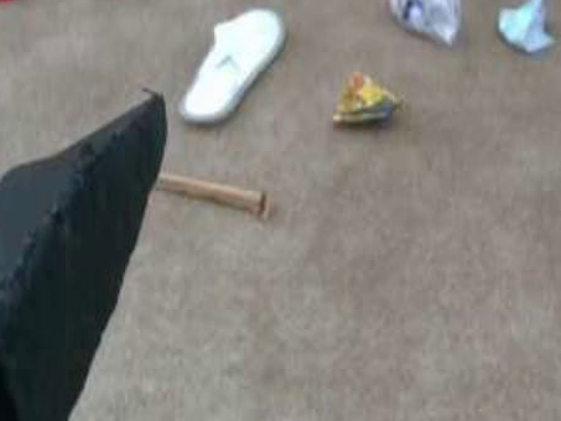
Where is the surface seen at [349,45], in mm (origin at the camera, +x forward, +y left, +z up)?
(1000, -119, 214)

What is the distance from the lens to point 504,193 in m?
0.756

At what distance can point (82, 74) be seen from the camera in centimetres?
98.8

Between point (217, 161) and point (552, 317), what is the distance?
0.460 metres

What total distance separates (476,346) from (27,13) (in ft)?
2.997

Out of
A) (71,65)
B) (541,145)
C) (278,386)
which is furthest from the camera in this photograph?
(71,65)

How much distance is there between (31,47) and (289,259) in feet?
1.958

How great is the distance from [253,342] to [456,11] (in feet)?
1.837

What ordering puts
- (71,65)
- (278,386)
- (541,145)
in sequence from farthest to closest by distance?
(71,65)
(541,145)
(278,386)

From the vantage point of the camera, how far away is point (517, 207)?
0.739m

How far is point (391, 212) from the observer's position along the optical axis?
0.755 metres

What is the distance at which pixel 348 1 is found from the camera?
3.577ft

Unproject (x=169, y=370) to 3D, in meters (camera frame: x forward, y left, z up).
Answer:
(0.645, 0.111, -0.120)

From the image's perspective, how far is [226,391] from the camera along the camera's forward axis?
24.60 inches

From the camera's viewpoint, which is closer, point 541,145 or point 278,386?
point 278,386

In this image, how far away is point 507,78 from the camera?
2.987ft

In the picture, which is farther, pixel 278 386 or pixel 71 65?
pixel 71 65

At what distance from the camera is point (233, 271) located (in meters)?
0.719

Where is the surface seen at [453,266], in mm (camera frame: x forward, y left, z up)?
(692, -205, -50)

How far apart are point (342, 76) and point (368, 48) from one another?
0.077 metres

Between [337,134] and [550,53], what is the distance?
0.404 m

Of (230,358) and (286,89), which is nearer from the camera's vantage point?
(230,358)

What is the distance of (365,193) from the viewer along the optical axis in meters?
0.777
